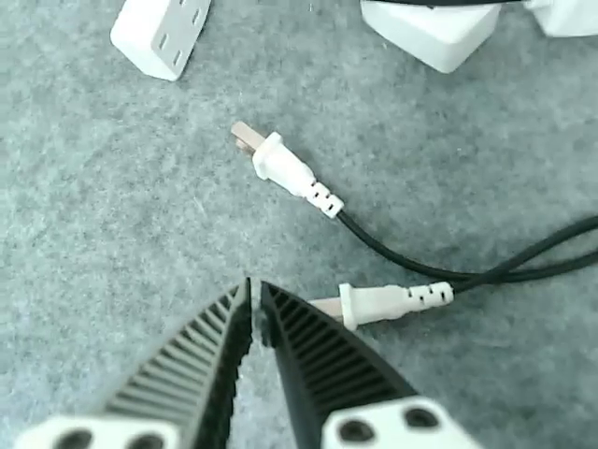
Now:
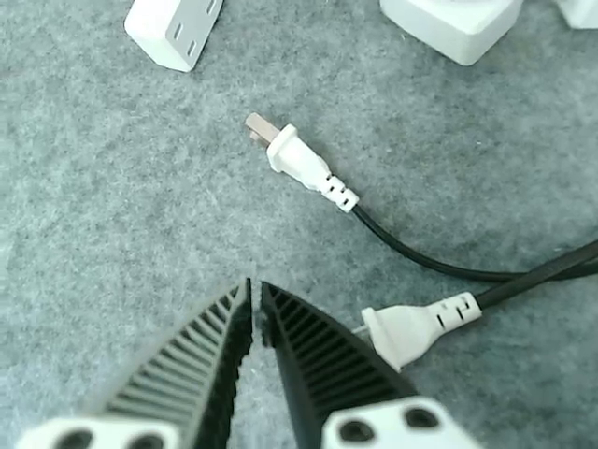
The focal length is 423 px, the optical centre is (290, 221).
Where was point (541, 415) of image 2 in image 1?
[522, 415]
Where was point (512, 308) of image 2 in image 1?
[493, 310]
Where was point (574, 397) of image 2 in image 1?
[554, 396]
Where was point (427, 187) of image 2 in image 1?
[409, 193]
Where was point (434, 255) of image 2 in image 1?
[417, 259]
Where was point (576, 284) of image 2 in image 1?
[555, 286]
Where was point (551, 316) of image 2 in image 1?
[531, 318]
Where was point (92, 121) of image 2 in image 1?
[79, 129]
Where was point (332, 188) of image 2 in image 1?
[317, 194]
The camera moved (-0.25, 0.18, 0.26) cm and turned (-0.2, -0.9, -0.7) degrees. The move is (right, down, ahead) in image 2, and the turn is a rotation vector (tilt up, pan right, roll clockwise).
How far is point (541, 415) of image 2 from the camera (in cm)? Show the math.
In image 1: (522, 415)
Lens distortion: small
With the camera's turn undone = (522, 415) rotated by (0.2, 0.9, 0.7) degrees = (528, 418)
Parallax in x = 528 - 541 = -13 px
Pixels from centre = 528 - 290 = 238 px
Depth = (focal length · move right - pixels from centre · move ahead) / parallax = (423 · (-0.25) - 238 · 0.26) / (-13) = (-105.75 - 61.88) / (-13) = -167.63 / (-13) = 12.9 cm
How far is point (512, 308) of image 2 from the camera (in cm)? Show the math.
In image 1: (493, 310)
Lens distortion: small
With the camera's turn undone = (493, 310) rotated by (0.2, 0.9, 0.7) degrees = (500, 312)
Parallax in x = 500 - 512 = -12 px
Pixels from centre = 500 - 290 = 210 px
Depth = (focal length · move right - pixels from centre · move ahead) / parallax = (423 · (-0.25) - 210 · 0.26) / (-12) = (-105.75 - 54.6) / (-12) = -160.35 / (-12) = 13.4 cm
